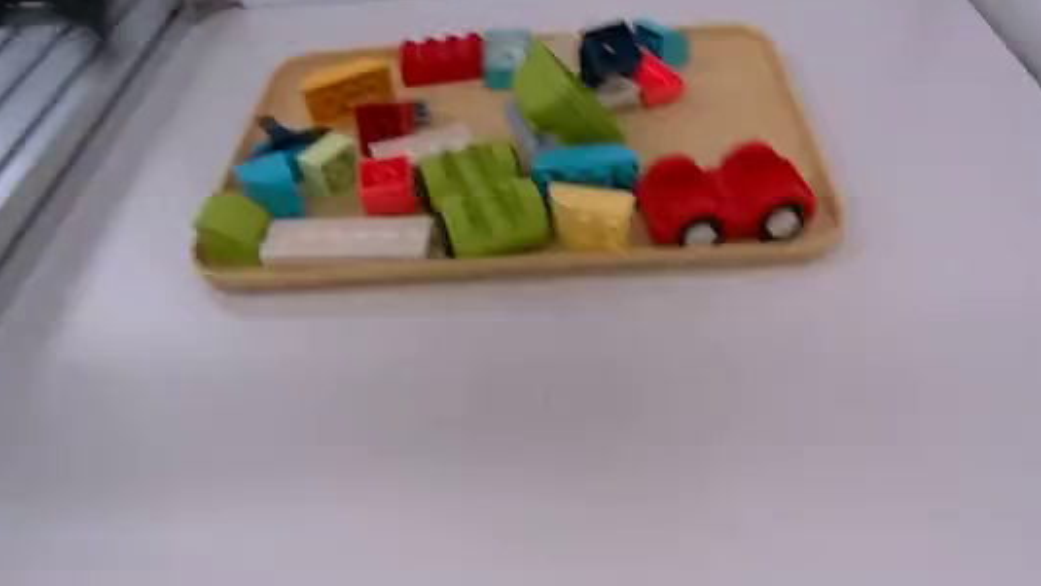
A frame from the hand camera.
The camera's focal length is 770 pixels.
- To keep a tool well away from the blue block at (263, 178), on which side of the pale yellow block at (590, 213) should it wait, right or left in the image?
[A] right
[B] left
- [A] right
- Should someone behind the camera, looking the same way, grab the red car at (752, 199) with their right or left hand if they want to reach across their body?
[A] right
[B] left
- [B] left
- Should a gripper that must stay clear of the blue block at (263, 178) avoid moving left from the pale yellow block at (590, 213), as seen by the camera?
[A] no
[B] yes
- [B] yes
